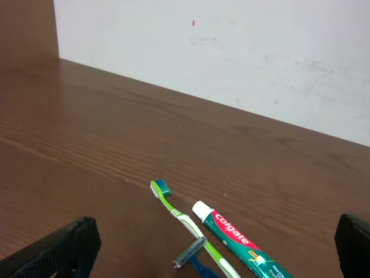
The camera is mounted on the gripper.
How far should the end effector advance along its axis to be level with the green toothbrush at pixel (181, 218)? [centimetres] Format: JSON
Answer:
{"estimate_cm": 15}
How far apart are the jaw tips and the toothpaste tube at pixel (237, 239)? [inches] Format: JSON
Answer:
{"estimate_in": 8}
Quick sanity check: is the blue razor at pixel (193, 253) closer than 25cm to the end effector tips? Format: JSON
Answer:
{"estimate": true}
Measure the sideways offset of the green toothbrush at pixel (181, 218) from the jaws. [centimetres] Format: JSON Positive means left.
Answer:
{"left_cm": 4}
